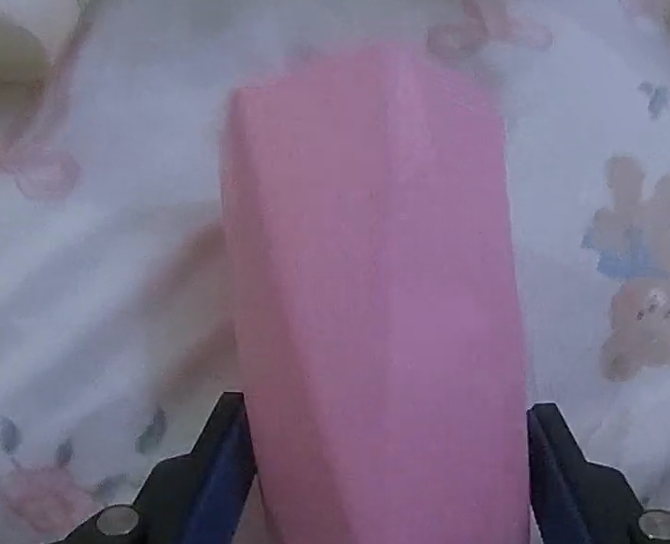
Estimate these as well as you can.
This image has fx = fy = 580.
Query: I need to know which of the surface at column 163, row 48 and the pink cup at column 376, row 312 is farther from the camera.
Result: surface at column 163, row 48
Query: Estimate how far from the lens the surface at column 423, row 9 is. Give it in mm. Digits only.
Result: 193
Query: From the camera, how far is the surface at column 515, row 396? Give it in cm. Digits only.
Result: 10.3
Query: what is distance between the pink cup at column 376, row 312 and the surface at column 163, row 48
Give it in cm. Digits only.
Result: 12.7
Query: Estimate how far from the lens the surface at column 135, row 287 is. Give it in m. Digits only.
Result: 0.146
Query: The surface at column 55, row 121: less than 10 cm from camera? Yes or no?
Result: No
